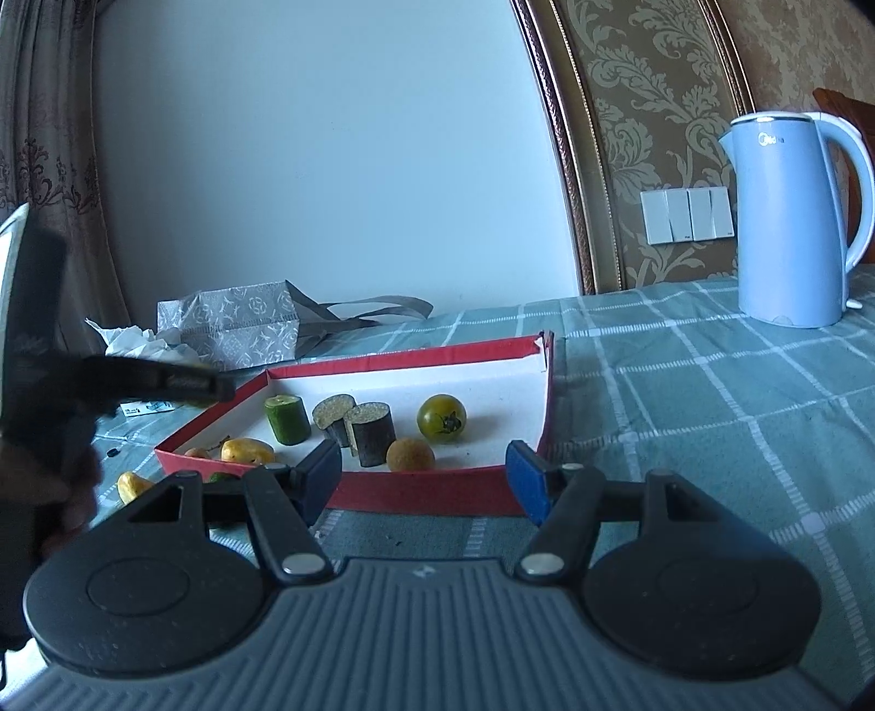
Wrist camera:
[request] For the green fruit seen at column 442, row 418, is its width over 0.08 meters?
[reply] nope
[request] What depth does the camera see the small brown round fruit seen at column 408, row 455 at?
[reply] 242 millimeters
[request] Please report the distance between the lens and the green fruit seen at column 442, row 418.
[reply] 275 millimeters
